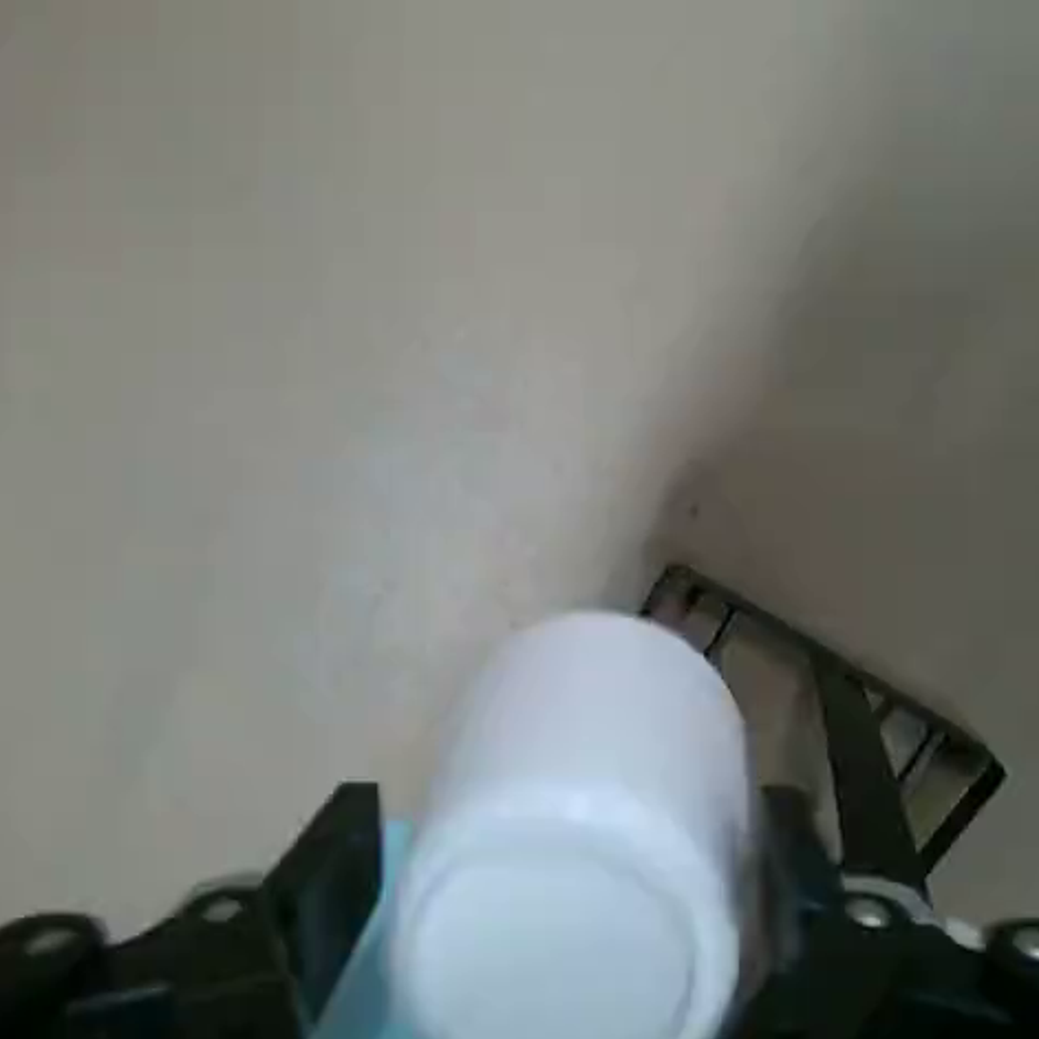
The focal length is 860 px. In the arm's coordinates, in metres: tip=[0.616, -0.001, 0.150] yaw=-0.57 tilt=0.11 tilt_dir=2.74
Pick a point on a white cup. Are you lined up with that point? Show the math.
White cup: pixel (574, 848)
Going straight down, the gripper lands at: (574, 819)
Offset right in the picture ≈ 0.005 m
Offset up in the picture ≈ 0.012 m, after correcting for the viewing angle (in raw pixels, the point is below the landing spot)
Picture right, in the arm's axes = (cos(yaw), sin(yaw)) = (cos(-0.57), sin(-0.57)) = (0.842, -0.540)
Picture up, in the arm's axes = (-sin(yaw), cos(yaw)) = (0.540, 0.842)
Move = offset right * picture right + offset up * picture up = 0.005 * (0.842, -0.540) + 0.012 * (0.540, 0.842) = (0.011, 0.007) m
Goal = tip + move = (0.616, -0.001) + (0.011, 0.007) = (0.627, 0.006) m
Length of the move = sqrt(0.011^2 + 0.007^2) = 0.013 m
Lined up (within 0.02 m)? 0.013 < 0.02, so yes
